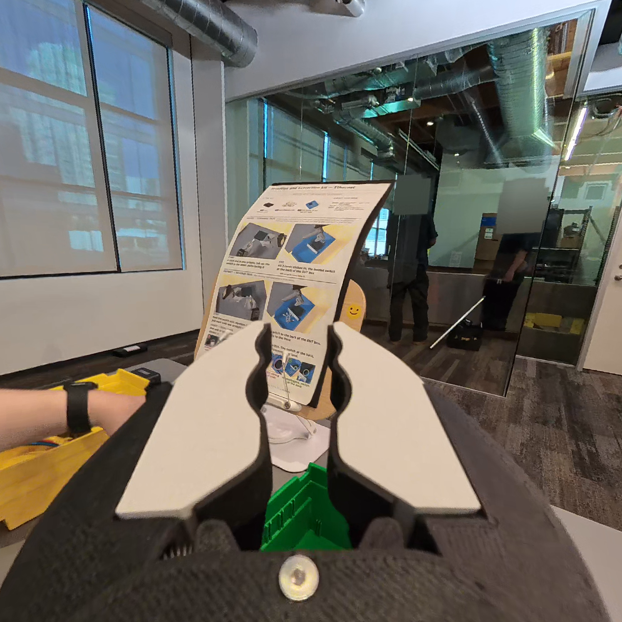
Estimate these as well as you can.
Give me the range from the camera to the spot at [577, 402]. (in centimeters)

About 258.0 centimeters.

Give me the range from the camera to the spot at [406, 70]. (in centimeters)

About 354.7 centimeters.

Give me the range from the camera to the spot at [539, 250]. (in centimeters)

About 372.9 centimeters.

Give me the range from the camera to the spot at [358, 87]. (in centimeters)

About 377.8 centimeters.

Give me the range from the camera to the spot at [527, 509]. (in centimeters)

About 6.1 centimeters.

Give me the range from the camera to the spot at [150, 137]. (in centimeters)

About 333.6 centimeters.

